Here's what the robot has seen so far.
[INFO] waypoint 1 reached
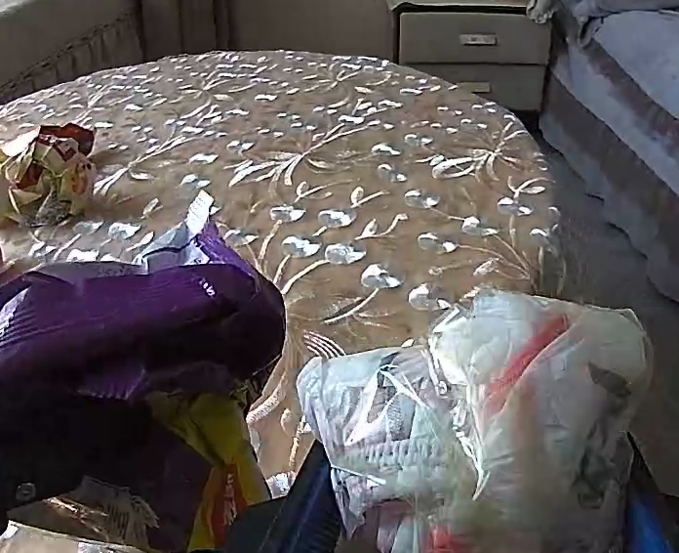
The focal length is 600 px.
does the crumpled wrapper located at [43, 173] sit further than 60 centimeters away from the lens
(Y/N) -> N
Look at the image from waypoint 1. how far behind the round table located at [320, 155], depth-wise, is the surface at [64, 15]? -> ~65.2 centimeters
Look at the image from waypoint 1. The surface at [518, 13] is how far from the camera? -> ~154.3 centimeters
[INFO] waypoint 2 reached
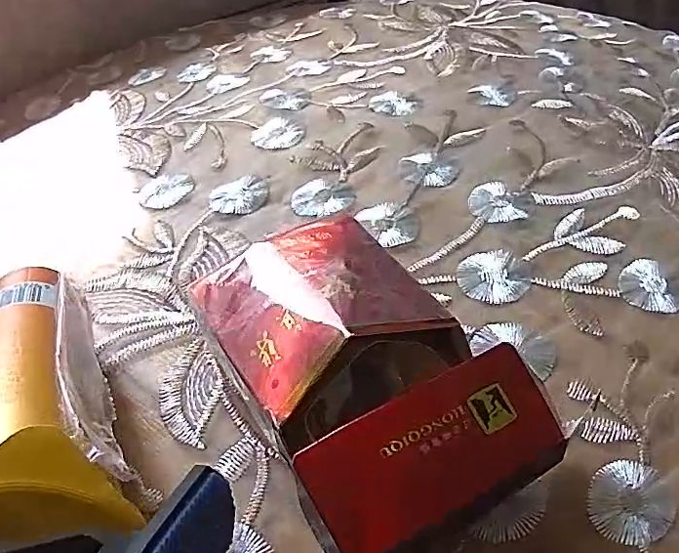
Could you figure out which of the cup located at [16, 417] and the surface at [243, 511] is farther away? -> the surface at [243, 511]
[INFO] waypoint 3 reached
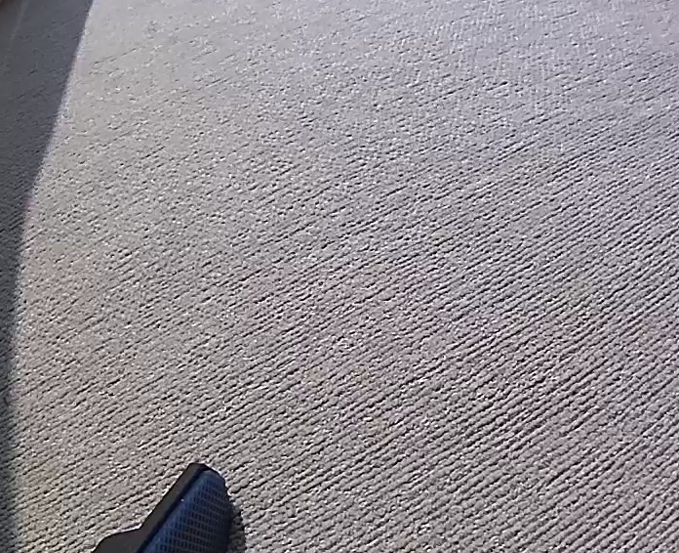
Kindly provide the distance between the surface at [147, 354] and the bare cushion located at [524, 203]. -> ~11.3 centimeters
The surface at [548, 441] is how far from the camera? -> ~11.9 centimeters
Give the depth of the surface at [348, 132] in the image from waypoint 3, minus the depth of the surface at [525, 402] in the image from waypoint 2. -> 8.0 centimeters
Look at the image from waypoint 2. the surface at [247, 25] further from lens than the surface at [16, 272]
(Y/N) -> Y
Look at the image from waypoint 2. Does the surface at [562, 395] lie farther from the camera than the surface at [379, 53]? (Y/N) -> N
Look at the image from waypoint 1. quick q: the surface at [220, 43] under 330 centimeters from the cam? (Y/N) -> Y
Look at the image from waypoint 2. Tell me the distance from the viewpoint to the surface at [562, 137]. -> ~24.7 centimeters
